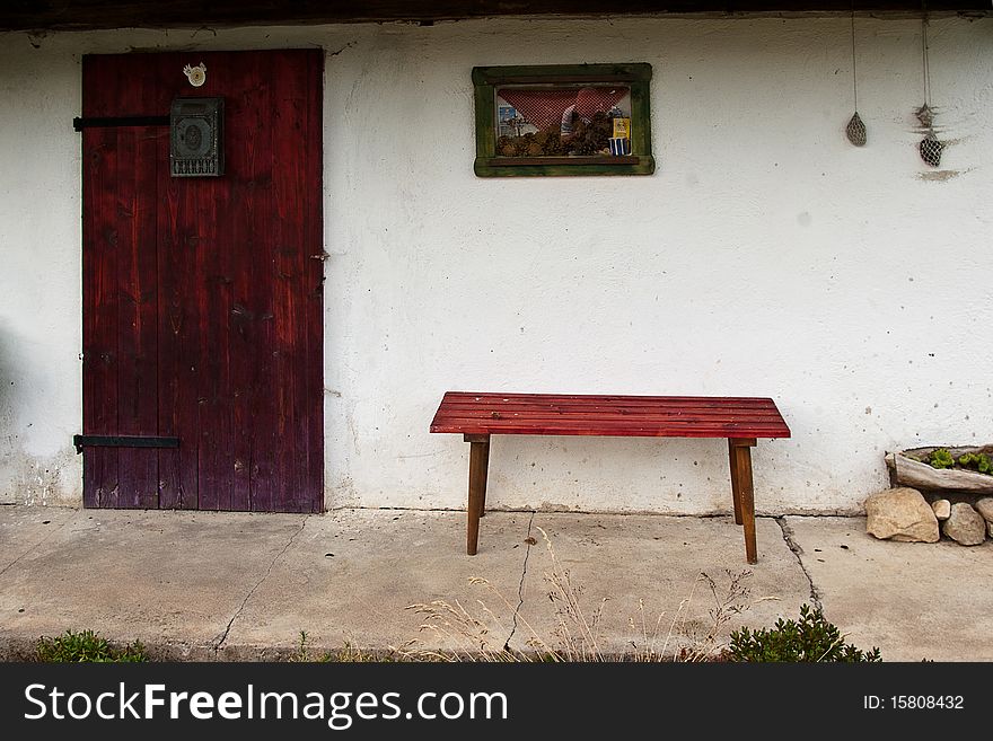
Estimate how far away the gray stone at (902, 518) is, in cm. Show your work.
Endpoints: (865, 520), (938, 520)
True span ≈ 32.5 cm
Apparent span = 938 − 865 = 73 px
Focal length ≈ 950 px
Distance = focal length × true span / apparent span = 950 × 32.5 / 73 = 422.9 cm
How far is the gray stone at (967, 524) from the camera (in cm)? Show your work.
Endpoints: (942, 525), (985, 525)
True span ≈ 19.3 cm
Apparent span = 985 − 942 = 43 px
Distance = focal length × true span / apparent span = 950 × 19.3 / 43 = 426.4 cm
